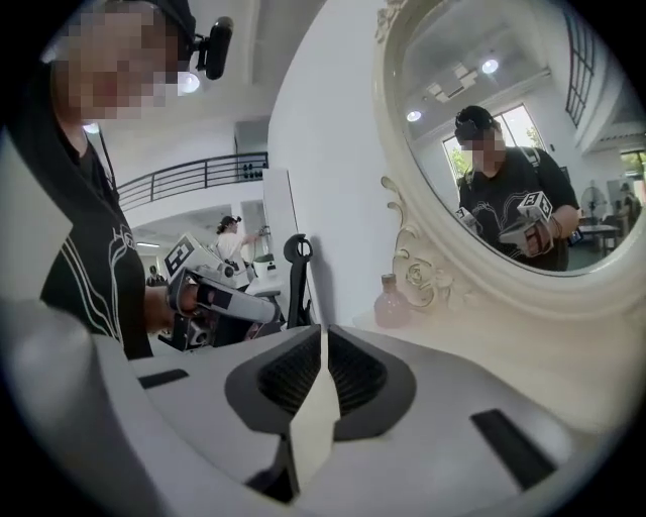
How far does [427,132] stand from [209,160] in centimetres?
480.3

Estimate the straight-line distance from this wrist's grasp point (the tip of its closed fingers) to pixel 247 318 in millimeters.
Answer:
96

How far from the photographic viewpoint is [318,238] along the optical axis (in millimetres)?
986

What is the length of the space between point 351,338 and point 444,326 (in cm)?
27.2

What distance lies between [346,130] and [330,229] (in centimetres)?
46.0

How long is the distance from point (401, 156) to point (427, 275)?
245 millimetres

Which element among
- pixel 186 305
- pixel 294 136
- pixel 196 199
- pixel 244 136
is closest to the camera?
pixel 186 305

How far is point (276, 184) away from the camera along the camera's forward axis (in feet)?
4.782

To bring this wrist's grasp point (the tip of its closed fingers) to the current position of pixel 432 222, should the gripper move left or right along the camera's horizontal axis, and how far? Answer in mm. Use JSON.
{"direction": "right", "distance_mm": 198}

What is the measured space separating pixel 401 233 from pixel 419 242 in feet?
0.161

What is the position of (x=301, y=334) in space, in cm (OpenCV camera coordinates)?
(-1.6, 5.3, 9.3)

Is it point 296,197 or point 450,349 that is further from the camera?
point 296,197

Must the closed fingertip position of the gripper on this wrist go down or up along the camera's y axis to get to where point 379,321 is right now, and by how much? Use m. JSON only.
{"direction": "down", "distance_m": 0.092}

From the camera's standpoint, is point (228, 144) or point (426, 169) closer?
point (426, 169)

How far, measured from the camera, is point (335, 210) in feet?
2.294

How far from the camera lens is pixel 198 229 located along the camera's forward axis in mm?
3075

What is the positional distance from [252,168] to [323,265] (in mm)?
4005

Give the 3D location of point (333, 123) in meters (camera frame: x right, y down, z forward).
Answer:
(0.036, -0.563, 0.539)

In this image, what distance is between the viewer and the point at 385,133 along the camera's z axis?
0.277 m

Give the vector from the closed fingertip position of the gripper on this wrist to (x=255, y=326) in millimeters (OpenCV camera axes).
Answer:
(-86, 45, 77)

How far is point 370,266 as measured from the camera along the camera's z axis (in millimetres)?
522

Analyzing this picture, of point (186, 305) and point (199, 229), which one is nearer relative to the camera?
point (186, 305)

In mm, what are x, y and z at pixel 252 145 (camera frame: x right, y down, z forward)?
(-2025, -3031, 3504)

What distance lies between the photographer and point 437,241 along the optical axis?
0.237 metres

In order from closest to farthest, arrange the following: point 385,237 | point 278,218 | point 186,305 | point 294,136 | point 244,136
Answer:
point 186,305, point 385,237, point 294,136, point 278,218, point 244,136

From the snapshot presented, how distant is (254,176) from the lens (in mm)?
3597

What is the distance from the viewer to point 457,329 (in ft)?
0.689
